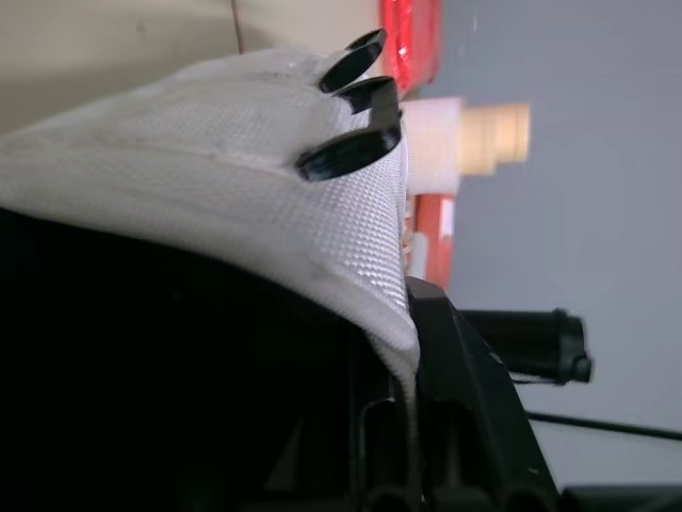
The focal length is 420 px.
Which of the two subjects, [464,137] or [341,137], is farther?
[464,137]

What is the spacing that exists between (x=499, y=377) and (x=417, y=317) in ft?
0.05

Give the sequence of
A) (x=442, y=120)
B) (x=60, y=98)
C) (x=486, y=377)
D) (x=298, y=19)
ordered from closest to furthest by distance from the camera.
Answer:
1. (x=486, y=377)
2. (x=60, y=98)
3. (x=298, y=19)
4. (x=442, y=120)

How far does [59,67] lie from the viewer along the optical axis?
8.6 centimetres

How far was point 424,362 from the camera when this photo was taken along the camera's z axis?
6.2 centimetres

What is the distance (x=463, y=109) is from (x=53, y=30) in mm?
337

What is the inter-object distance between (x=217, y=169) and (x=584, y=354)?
1.456 ft

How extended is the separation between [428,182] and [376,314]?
0.34 metres

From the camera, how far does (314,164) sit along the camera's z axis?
6.7 cm

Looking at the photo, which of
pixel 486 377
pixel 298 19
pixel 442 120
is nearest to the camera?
pixel 486 377

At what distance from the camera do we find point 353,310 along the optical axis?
0.06 metres

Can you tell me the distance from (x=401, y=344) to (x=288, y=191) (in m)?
0.03

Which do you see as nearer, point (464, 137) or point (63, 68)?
point (63, 68)

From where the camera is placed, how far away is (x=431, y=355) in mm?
62

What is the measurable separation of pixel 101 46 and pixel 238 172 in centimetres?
6.4

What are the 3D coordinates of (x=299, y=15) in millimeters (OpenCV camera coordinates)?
(-22, -122, 210)

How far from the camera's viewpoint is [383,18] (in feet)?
1.11

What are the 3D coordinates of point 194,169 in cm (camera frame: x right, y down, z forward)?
(-2.2, -1.3, 6.2)

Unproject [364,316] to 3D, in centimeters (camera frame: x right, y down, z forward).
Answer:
(0.3, 0.8, 5.8)

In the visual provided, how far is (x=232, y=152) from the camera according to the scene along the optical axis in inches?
2.66

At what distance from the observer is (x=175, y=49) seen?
12.1 centimetres

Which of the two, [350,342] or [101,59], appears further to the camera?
[101,59]

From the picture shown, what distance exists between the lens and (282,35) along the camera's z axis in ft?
0.63
